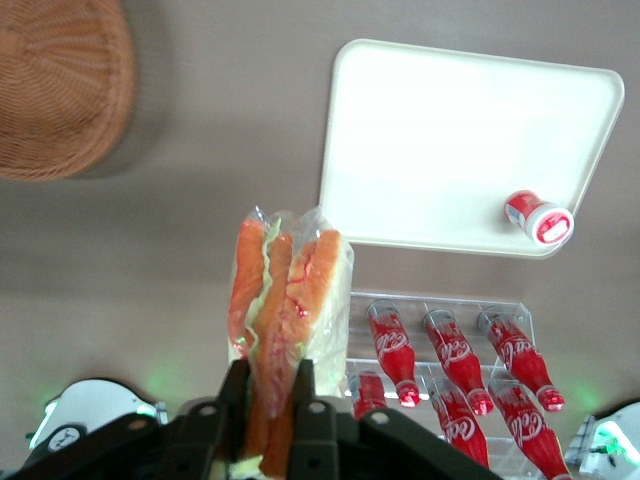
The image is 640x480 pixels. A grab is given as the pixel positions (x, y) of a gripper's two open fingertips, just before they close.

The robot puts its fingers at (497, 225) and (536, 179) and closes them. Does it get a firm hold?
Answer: No

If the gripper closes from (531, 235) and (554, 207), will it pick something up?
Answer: No

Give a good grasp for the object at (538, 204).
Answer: [[519, 240], [559, 196]]

